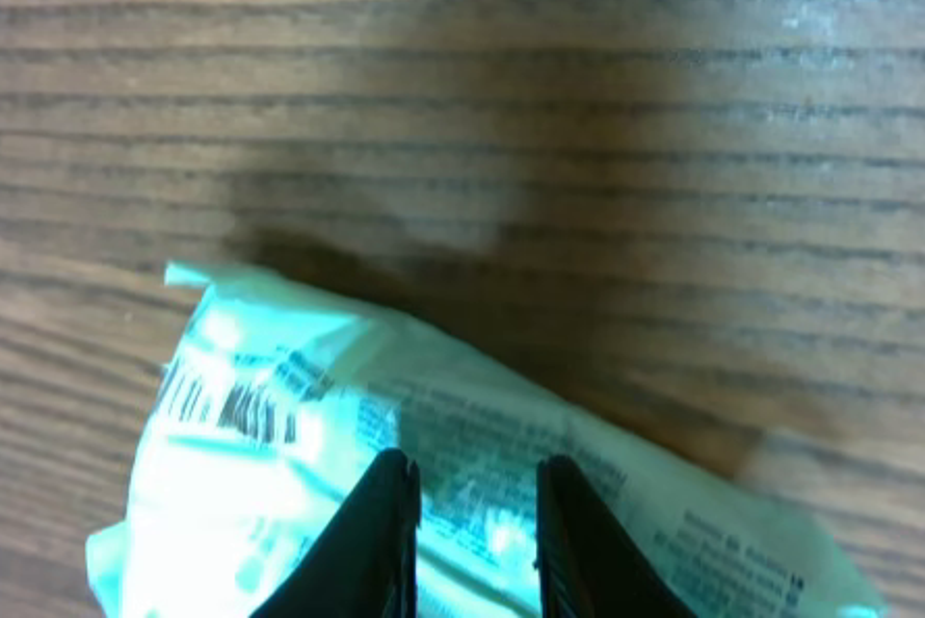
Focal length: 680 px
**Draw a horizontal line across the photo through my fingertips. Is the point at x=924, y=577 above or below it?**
In the photo, the point at x=924, y=577 is below the fingertips.

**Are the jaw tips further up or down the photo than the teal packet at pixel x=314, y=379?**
In the photo, the jaw tips appear further down.

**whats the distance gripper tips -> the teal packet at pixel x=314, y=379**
3.1 cm from the fingertips.

